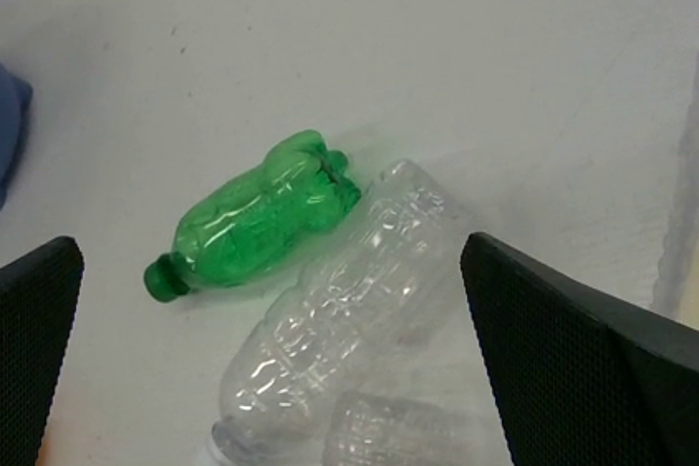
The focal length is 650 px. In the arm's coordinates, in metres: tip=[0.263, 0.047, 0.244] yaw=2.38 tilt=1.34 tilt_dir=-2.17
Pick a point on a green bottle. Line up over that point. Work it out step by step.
Green bottle: at (254, 219)
Spot straight below the gripper: (547, 344)
Gap right in the picture ≈ -0.146 m
Gap up in the picture ≈ 0.079 m
Picture right, in the arm's axes = (cos(yaw), sin(yaw)) = (cos(2.38), sin(2.38)) = (-0.724, 0.690)
Picture up, in the arm's axes = (-sin(yaw), cos(yaw)) = (-0.690, -0.724)
Move = gap right * picture right + gap up * picture up = -0.146 * (-0.724, 0.690) + 0.079 * (-0.690, -0.724) = (0.051, -0.158) m
Target = tip + move = (0.263, 0.047) + (0.051, -0.158) = (0.314, -0.111) m
Distance to move = sqrt(0.051^2 + (-0.158)^2) = 0.166 m
Already lined up (within 0.02 m)? 0.166 >= 0.02, so no
